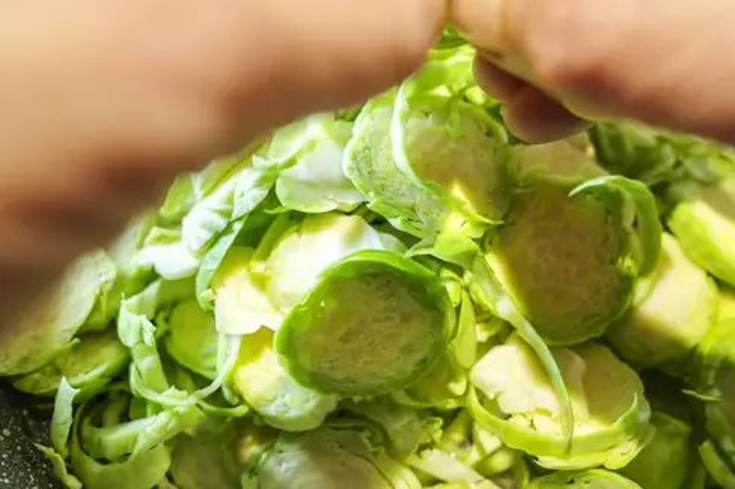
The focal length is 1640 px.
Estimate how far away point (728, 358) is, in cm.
32.2
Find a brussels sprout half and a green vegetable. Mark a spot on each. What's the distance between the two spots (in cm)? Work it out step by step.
Brussels sprout half: at (431, 155), depth ≈ 30.9 cm
Green vegetable: at (541, 411), depth ≈ 30.5 cm
Difference in the image plane ≈ 5.2 cm
Depth difference = 30.9 − 30.5 = 0.4 cm
Total distance = √(difference in the image plane² + depth difference²) = √(5.2² + 0.4²) = 5.2 cm
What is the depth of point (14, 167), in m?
0.19
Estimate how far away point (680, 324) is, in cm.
32.0
